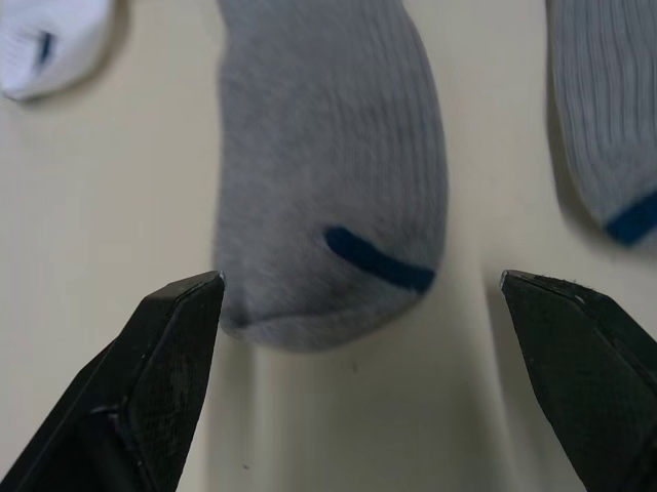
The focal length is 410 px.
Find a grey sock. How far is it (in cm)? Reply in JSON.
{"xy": [334, 178], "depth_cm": 11.8}
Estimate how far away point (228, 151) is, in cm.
14.4
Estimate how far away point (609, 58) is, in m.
0.114
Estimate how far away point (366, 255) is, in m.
0.112
